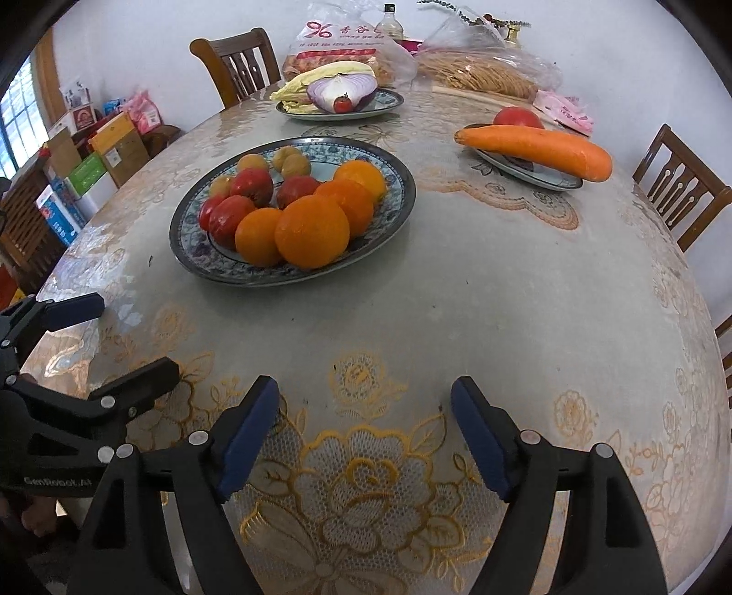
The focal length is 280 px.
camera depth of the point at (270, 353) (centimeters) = 13.1
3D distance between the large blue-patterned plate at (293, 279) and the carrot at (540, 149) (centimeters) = 25.2
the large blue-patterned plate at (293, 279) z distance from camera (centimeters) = 12.9
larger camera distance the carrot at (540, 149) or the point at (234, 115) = point at (234, 115)
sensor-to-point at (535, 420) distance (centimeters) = 11.1
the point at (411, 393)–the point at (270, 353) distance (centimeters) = 7.0
